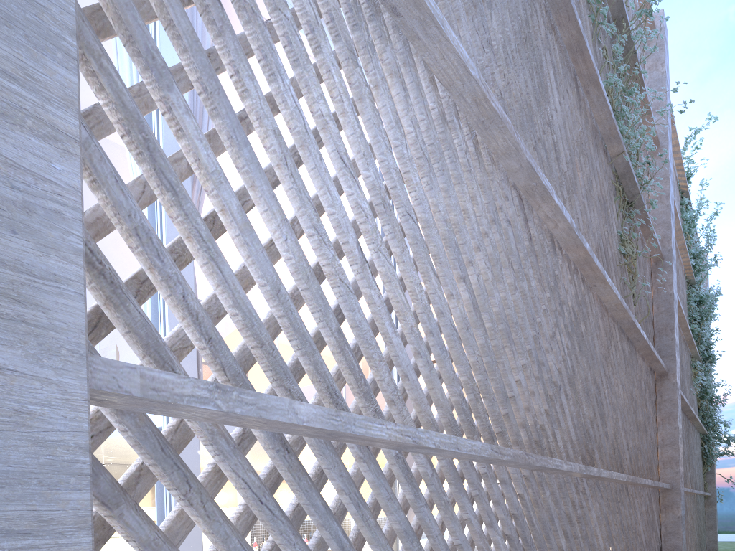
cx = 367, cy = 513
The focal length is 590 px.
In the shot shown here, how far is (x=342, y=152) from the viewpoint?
37.9 inches

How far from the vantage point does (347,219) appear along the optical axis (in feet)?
3.16

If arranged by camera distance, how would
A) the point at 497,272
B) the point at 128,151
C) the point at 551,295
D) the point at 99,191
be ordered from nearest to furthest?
the point at 99,191 < the point at 497,272 < the point at 551,295 < the point at 128,151

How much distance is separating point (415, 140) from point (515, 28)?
3.11ft

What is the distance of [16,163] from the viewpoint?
40 cm

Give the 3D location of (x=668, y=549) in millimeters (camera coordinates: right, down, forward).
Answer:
(2076, 256, 4072)

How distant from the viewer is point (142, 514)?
63 cm

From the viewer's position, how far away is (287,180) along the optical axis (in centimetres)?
86

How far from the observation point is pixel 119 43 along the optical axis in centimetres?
321

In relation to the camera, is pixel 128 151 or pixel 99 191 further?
pixel 128 151

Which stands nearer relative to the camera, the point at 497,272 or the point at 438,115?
the point at 438,115

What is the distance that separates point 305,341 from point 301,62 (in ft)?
1.39

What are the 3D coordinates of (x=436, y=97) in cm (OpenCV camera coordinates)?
(15, -89, 127)

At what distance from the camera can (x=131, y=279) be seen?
70cm

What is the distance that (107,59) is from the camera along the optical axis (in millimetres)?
604

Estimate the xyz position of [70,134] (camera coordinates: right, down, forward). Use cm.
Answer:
(-22, -27, 43)

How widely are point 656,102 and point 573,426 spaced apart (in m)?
3.35

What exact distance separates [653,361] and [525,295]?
7.68 ft

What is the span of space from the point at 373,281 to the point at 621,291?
8.52 ft

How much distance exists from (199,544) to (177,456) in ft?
7.47

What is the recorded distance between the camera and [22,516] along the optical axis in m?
0.39

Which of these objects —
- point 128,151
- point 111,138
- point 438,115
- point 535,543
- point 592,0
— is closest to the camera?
point 438,115

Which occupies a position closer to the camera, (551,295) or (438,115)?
(438,115)
